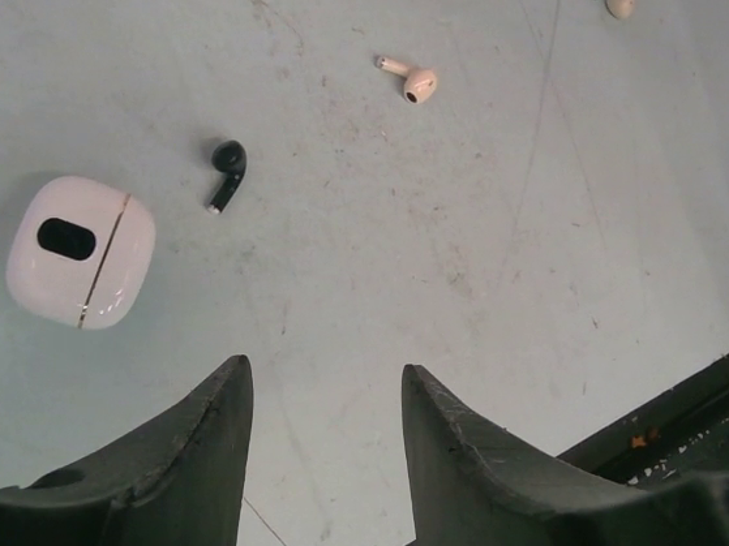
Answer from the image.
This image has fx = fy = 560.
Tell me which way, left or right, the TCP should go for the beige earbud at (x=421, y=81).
right
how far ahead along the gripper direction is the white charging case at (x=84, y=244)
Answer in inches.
2.4 in
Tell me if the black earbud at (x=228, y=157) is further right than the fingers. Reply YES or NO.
NO
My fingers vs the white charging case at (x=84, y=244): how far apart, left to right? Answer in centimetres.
8.3 cm to the left
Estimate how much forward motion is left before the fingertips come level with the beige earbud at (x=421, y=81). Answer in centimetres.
18.5 cm
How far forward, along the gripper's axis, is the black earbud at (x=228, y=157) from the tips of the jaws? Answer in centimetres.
11.8 cm
